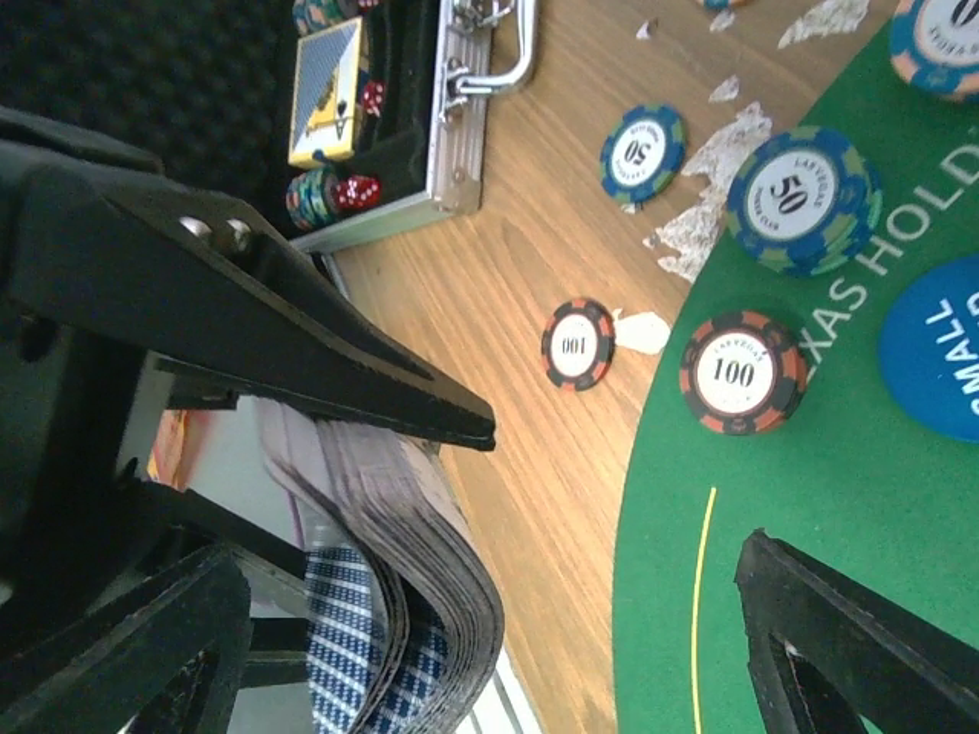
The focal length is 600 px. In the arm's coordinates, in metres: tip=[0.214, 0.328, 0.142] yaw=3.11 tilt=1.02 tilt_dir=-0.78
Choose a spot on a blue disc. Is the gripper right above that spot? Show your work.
Blue disc: pixel (929, 335)
Where the gripper would land: (494, 575)
Error right in the image: about 0.033 m
Error up in the image: about 0.050 m
Image right, in the arm's axes = (cos(yaw), sin(yaw)) = (cos(3.11), sin(3.11)) = (-1.000, 0.032)
Image up, in the arm's axes = (-sin(yaw), cos(yaw)) = (-0.032, -1.000)
Move = error right * image right + error up * image up = 0.033 * (-1.000, 0.032) + 0.050 * (-0.032, -1.000) = (-0.035, -0.049) m
Target = tip + move = (0.214, 0.328) + (-0.035, -0.049) = (0.179, 0.279) m
Distance to move = sqrt((-0.035)^2 + (-0.049)^2) = 0.060 m
Lined up (within 0.02 m)? 0.060 >= 0.02, so no
